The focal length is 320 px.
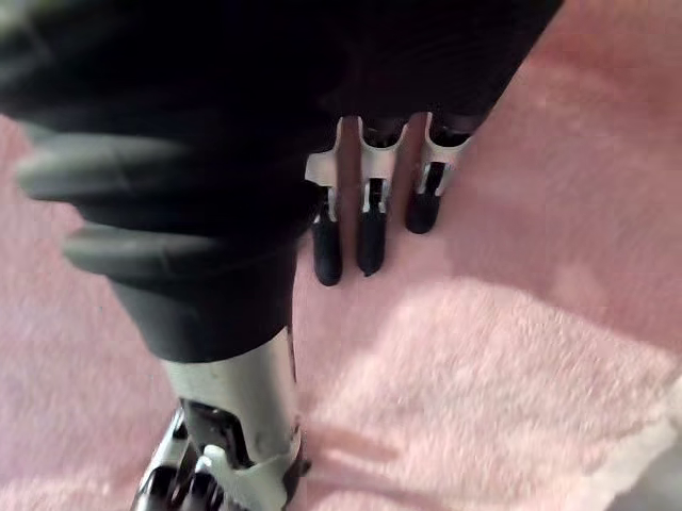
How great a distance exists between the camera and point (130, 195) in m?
0.047

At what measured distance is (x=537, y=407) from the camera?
0.193m

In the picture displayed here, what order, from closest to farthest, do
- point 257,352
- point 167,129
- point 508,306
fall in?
point 167,129 < point 257,352 < point 508,306

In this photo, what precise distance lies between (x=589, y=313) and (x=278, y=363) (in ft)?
0.547

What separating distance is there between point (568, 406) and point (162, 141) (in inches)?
9.47

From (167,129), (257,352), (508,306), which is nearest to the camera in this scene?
(167,129)

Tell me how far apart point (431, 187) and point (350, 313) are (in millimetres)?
86

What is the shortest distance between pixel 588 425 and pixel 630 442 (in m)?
0.028

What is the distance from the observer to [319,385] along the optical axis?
19.7 cm

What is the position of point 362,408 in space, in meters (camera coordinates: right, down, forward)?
(0.018, 0.085, 0.194)

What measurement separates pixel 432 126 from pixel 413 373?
13.8 centimetres

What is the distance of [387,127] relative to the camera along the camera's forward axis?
11.4 centimetres

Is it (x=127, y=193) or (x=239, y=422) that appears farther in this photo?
(x=239, y=422)

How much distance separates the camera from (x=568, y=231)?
0.152 m

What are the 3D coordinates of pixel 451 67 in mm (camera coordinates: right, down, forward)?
(23, -39, 63)

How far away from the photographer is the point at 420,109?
8.0 cm

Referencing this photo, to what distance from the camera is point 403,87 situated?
2.71 inches

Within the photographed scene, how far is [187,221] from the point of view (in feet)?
0.166

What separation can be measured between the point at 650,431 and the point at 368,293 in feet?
0.610

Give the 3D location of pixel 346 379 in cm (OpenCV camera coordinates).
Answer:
(0.9, 6.8, 19.5)

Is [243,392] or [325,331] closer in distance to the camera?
[243,392]

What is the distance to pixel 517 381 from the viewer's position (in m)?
0.192

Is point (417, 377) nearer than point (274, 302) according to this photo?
No
